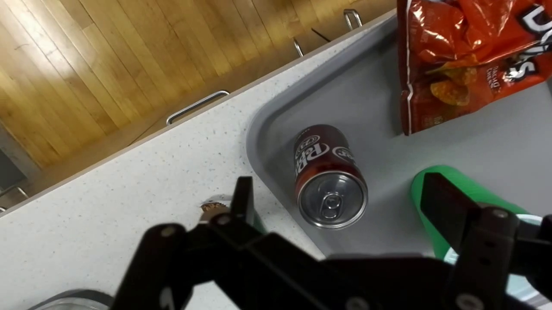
1. Distance of the upright Dr Pepper can at (331, 177) from the lens in cm? No need to be exact. Return JSON.
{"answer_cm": 24}
2. Is the spot at (186, 84) farther from the camera than the spot at (403, 38), or is it the other way around? Return JSON.
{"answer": "spot at (186, 84)"}
3. For this image, determine the depth of the spot at (75, 48). Report lengths in cm. No need to be exact. Return JSON.
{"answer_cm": 114}
4. Please report the distance between the lens and the spot at (520, 110). Report lengths in cm. No need to be exact. Return JSON.
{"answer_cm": 31}
5. I'm trying to figure out how much farther back the spot at (207, 27) is than the spot at (338, 184). Any idea in cm? No need to be exact. Return JSON.
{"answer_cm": 87}
6. Find the depth of the wooden floor at (134, 47). Report lengths in cm. No need to be exact. Return JSON.
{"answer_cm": 113}
7. In this picture, how far from the camera is the spot at (10, 31) in cm? No need to be exact. Return JSON.
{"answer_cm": 112}
8. Estimate the true distance between the upright Dr Pepper can at (331, 177) and the wooden floor at (134, 47). Report lengths in cm. No need to be exact. Return JSON.
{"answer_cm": 113}
